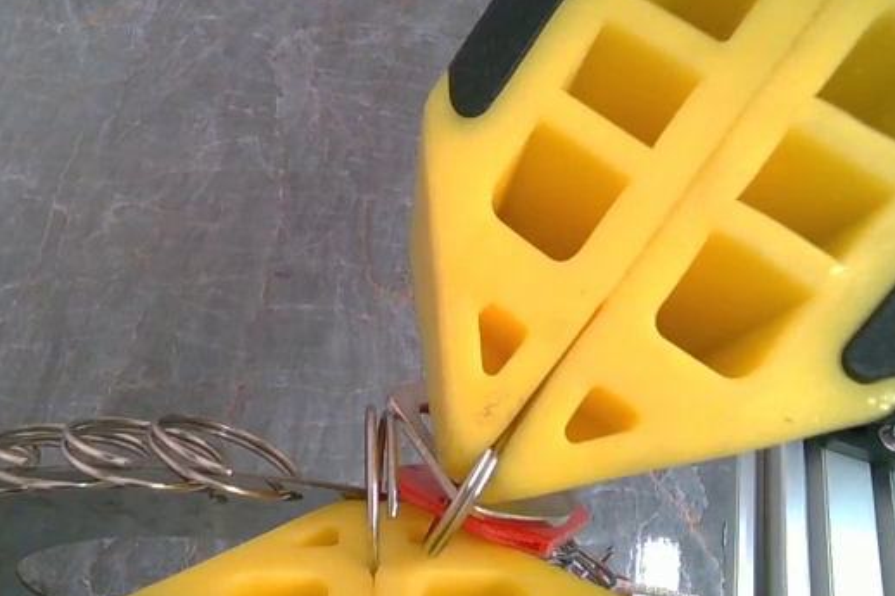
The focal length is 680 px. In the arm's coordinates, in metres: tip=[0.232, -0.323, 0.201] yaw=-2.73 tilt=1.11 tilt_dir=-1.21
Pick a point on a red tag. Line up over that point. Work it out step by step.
Red tag: at (486, 529)
Where the gripper would land: (373, 536)
Gap right in the picture ≈ 0.011 m
Gap up in the picture ≈ -0.004 m
Picture right, in the arm's axes = (cos(yaw), sin(yaw)) = (cos(-2.73), sin(-2.73)) = (-0.916, -0.400)
Picture up, in the arm's axes = (-sin(yaw), cos(yaw)) = (0.400, -0.916)
Move = gap right × picture right + gap up × picture up = 0.011 × (-0.916, -0.400) + (-0.004) × (0.400, -0.916) = (-0.012, -0.001) m
Goal = tip + move = (0.232, -0.323) + (-0.012, -0.001) = (0.220, -0.324) m
Distance to move = √((-0.012)² + (-0.001)²) = 0.012 m
Lined up before moving (within 0.02 m)? 0.012 < 0.02, so yes
